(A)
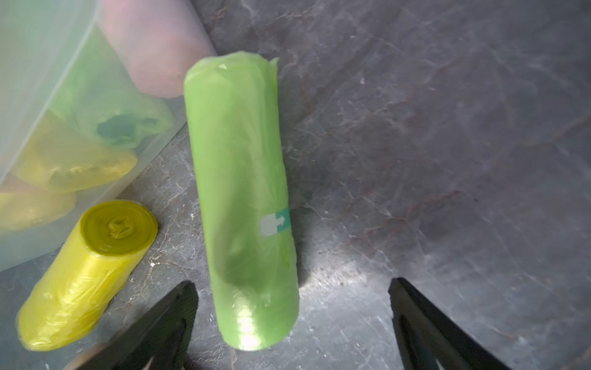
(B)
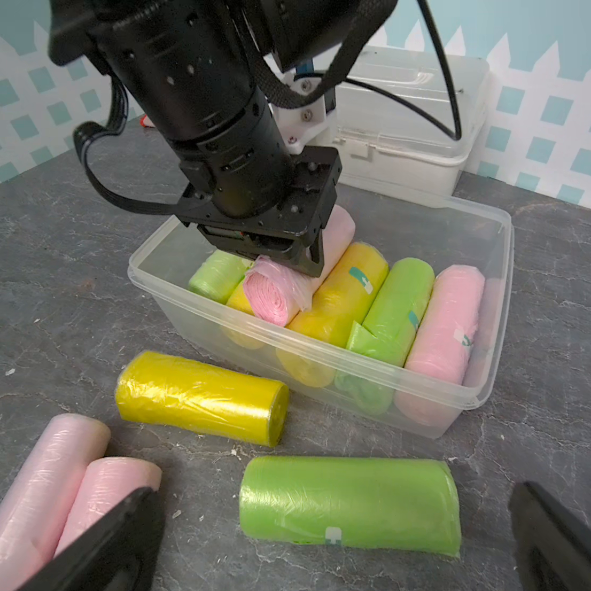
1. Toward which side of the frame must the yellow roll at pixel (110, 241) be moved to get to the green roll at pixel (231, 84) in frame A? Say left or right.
Right.
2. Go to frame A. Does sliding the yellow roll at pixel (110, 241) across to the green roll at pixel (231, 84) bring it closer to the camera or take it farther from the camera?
Closer.
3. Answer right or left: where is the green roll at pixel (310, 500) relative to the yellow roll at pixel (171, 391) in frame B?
Right.
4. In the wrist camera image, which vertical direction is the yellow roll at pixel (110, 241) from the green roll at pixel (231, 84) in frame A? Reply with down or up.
Down.
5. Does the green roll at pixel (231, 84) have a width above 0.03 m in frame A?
Yes.
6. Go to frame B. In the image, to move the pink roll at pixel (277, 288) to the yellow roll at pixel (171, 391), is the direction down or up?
Down.
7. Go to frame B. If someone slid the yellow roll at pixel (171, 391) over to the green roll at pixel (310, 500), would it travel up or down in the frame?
Down.
